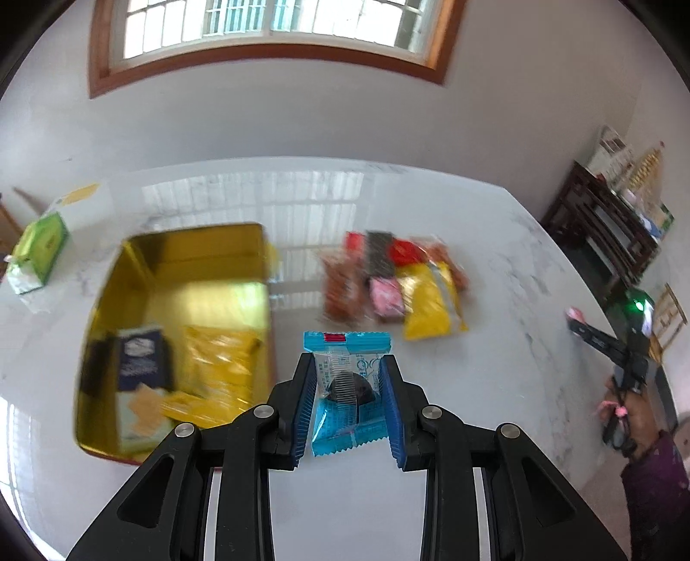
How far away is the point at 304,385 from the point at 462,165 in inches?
59.34

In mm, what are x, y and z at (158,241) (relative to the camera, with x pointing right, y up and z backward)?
(-213, 57, -243)

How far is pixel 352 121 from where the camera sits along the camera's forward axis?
95.2cm

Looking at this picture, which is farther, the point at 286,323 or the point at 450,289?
the point at 450,289

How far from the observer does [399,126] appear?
3.316ft

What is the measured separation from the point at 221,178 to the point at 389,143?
0.911 m

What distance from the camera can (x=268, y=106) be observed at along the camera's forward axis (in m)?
0.813

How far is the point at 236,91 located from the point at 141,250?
869mm

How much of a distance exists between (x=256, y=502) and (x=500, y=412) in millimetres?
270

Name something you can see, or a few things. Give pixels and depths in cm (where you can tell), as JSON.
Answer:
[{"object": "crinkled yellow foil pouch", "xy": [220, 362], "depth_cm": 19.4}, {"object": "navy cracker packet", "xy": [140, 370], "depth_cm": 17.2}, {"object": "wood-framed barred window", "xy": [268, 39]}, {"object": "gold-lined rectangular tin", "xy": [129, 258], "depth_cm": 23.0}, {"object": "glossy white marble tabletop", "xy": [495, 268], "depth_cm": 37.8}]

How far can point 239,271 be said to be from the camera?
286mm

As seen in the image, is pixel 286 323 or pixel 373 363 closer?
pixel 373 363

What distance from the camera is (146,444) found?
137mm

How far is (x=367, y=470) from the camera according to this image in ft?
0.590

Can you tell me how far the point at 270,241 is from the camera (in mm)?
328

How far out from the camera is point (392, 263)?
28.8 cm

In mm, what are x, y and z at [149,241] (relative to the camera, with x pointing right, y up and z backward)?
(-224, 57, -239)

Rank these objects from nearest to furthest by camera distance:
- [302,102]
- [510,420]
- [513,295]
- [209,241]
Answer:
[510,420], [209,241], [513,295], [302,102]
